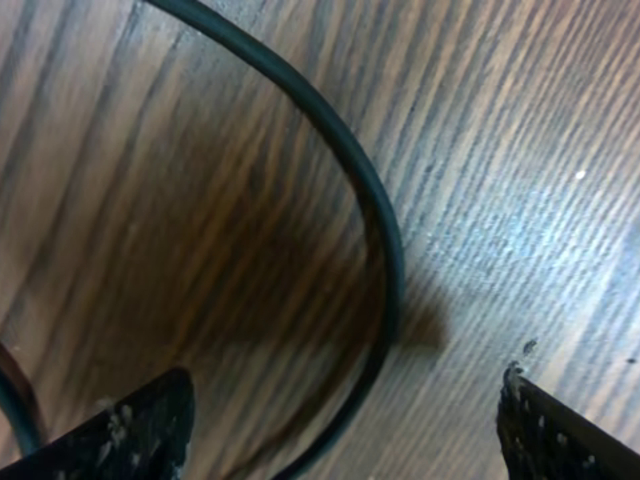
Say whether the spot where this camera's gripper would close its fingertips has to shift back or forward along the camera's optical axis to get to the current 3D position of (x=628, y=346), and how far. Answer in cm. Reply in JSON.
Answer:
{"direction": "forward", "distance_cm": 1.8}

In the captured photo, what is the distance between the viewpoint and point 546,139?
0.092 m

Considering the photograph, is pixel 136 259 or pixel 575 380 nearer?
pixel 136 259

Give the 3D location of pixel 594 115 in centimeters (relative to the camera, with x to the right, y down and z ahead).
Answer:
(6.1, -2.8, 9.1)

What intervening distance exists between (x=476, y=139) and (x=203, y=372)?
0.081 meters

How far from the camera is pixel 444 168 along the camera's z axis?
92 millimetres

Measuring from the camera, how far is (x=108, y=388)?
10.2 cm

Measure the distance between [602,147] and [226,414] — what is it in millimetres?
109

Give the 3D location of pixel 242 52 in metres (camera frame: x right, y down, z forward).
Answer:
(-0.014, -0.034, 0.081)

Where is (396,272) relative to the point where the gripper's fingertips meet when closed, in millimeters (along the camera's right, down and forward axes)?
(11, -26, 3)

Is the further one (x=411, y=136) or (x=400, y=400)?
(x=400, y=400)

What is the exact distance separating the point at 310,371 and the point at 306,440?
21 mm

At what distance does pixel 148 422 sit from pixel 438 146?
0.077 meters

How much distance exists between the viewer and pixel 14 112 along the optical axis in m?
0.081

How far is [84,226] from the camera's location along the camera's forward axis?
89 millimetres

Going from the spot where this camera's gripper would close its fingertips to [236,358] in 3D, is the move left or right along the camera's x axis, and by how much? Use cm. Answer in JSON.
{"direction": "left", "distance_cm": 2.5}

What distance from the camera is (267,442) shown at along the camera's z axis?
111 millimetres

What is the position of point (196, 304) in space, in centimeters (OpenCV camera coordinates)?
(-2.7, 1.4, 9.7)

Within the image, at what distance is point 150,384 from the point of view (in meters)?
0.084

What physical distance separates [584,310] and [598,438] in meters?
0.054

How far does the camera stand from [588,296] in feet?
0.349

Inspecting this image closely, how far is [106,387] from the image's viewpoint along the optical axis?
10.1 cm

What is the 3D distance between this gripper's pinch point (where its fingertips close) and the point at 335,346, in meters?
0.013

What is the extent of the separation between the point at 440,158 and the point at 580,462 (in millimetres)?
60
